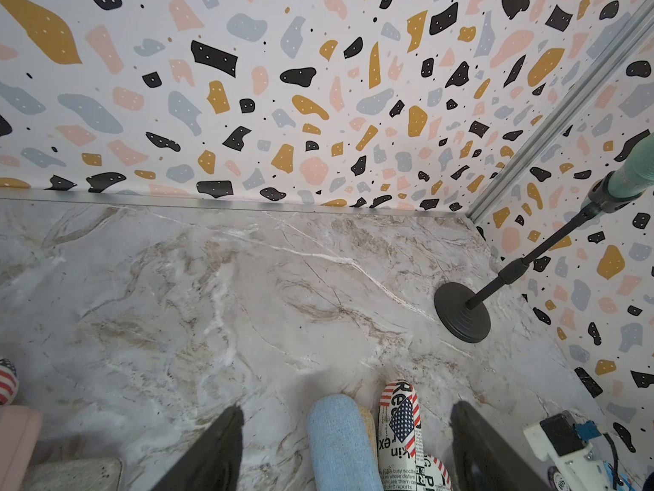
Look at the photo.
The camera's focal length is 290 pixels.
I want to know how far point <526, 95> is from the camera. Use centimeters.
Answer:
Approximately 54.3 cm
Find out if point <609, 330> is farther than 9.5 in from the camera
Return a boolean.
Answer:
True
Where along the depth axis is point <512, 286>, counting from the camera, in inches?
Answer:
Approximately 24.5 in
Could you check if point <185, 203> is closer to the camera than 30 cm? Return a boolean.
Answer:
False
